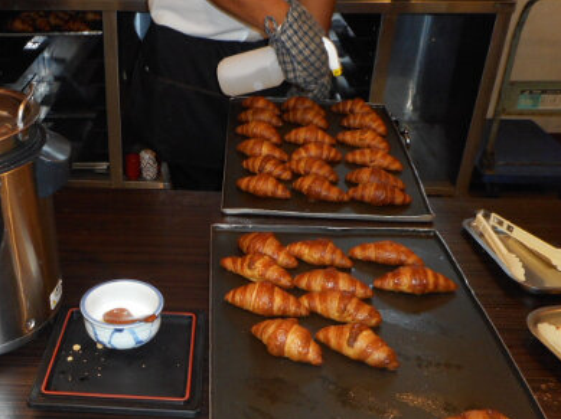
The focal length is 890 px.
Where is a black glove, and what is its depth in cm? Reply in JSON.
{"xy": [302, 51], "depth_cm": 170.6}
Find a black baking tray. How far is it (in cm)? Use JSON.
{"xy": [368, 402], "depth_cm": 115.2}
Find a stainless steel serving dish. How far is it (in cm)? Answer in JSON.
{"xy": [532, 267], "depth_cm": 141.2}
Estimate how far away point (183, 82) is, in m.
2.381
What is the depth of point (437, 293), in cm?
134.8
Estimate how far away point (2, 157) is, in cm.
110.2
